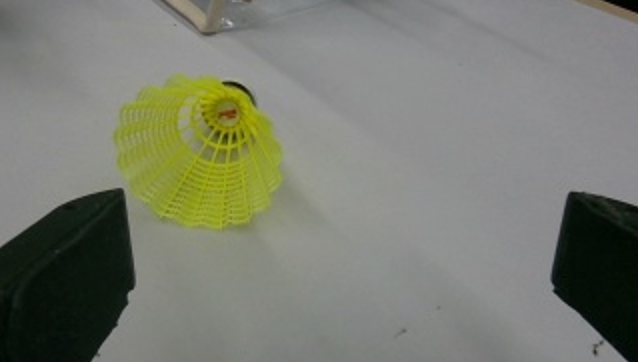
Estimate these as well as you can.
Where along the depth axis is the point at 209,171, counting from the camera? [inches]
The estimated depth of the point at 209,171 from the camera is 8 inches.
how far between the point at 617,153 and the point at 23,243
[inches]
The point at 617,153 and the point at 23,243 sit about 11 inches from each other.
How far is the point at 431,177 from me, looking through this camera? [inches]
The point at 431,177 is at a depth of 9 inches.
